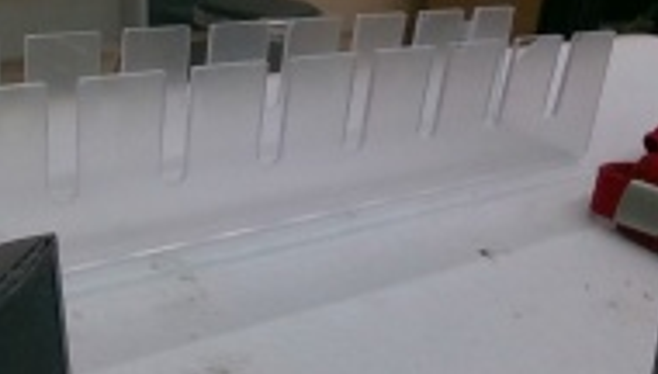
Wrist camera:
Which of the surface at (57, 154) and the surface at (348, 233) is at the greater distance from the camera?

surface at (348, 233)

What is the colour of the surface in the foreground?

White

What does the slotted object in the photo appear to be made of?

Clear or translucent plastic

What distance is the surface at (278, 140) from the camera at, in millimeters? Just the number.

286

Distance of the rack at (282, 116) from the lens, in millimeters? Just the number.

281

Straight-line distance, the rack at (282, 116) to the surface at (628, 251), in millimeters? Just the number.

157

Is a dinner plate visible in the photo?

No

